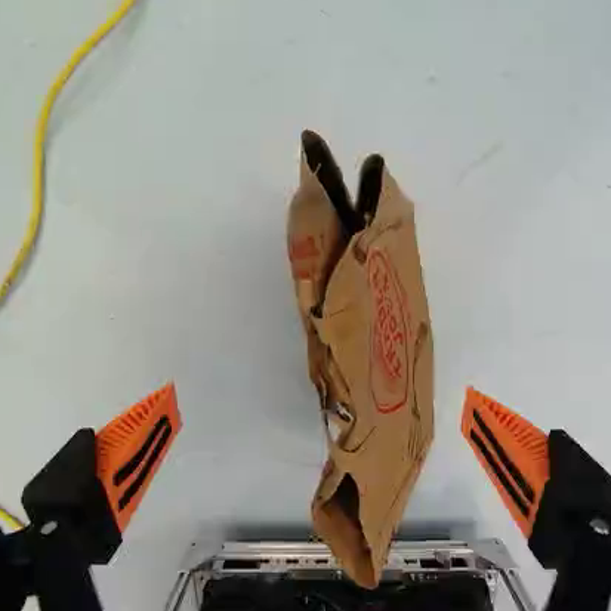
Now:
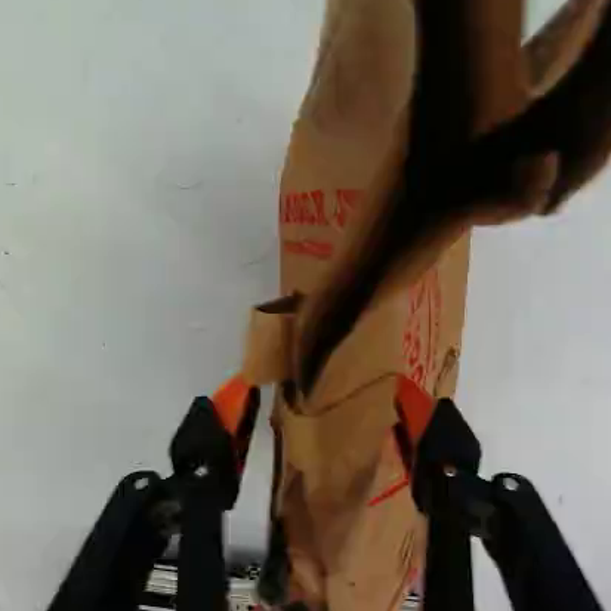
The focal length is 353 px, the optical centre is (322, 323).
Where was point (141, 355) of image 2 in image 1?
[210, 373]
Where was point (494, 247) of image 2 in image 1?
[436, 251]
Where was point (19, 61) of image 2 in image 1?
[118, 198]
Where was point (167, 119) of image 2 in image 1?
[211, 215]
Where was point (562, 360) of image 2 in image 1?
[511, 321]
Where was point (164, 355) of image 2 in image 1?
[226, 370]
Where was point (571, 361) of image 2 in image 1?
[518, 321]
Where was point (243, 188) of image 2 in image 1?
[263, 247]
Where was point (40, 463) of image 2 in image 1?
hidden
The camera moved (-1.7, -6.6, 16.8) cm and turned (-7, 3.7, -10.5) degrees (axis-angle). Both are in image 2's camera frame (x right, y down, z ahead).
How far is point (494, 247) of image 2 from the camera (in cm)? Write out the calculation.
Same point in image 1: (436, 251)
Lens distortion: small
Corrected for the turn = (436, 251) rotated by (7, -3.7, 10.5) degrees = (429, 227)
Disparity in x = 429 - 494 = -65 px
Pixels from centre = 429 - 322 = 107 px
Depth = (focal length * move right - pixels from centre * move ahead) / disparity = (353 * (-1.7) - 107 * 16.8) / (-65) = (-600.1 - 1797.6) / (-65) = -2397.7 / (-65) = 36.9 cm
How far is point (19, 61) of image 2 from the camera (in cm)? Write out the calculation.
Same point in image 1: (118, 198)
Lens distortion: too large to triangulate
Estimated depth ~ 31.1 cm
